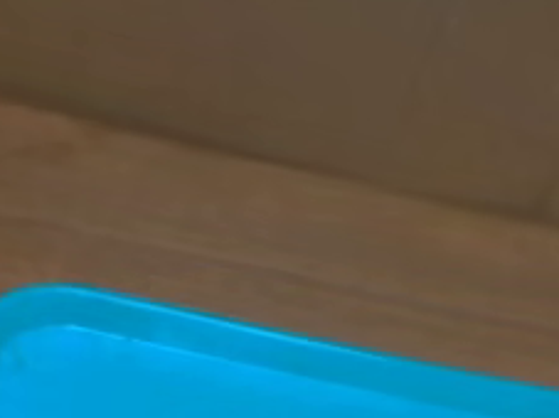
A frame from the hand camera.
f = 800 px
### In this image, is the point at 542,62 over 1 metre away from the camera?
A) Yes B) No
B

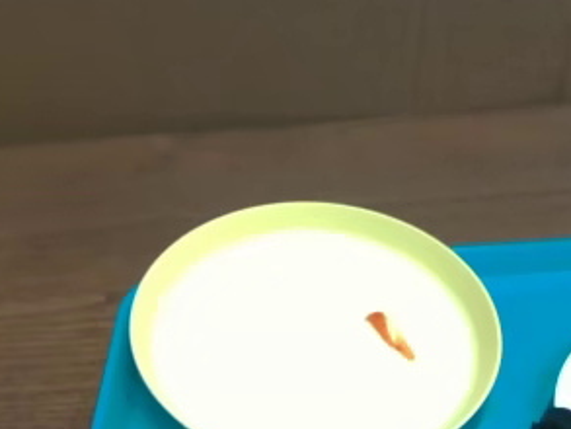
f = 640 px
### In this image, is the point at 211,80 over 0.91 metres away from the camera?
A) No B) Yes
A

